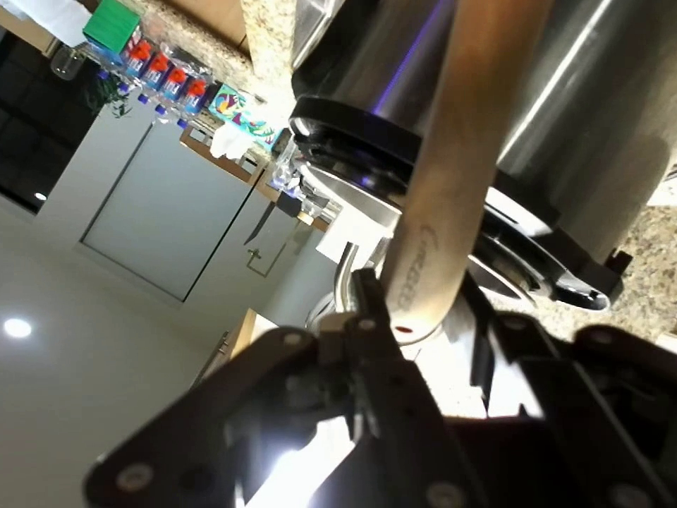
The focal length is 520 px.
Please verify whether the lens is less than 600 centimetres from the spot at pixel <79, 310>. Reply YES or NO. YES.
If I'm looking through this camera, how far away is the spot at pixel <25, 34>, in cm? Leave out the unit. 439.9
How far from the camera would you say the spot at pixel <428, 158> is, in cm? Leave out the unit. 14.6
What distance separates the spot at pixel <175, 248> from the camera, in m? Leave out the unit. 5.134
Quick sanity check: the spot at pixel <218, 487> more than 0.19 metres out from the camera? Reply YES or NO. NO.
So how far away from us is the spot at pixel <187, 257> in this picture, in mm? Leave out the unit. 5153
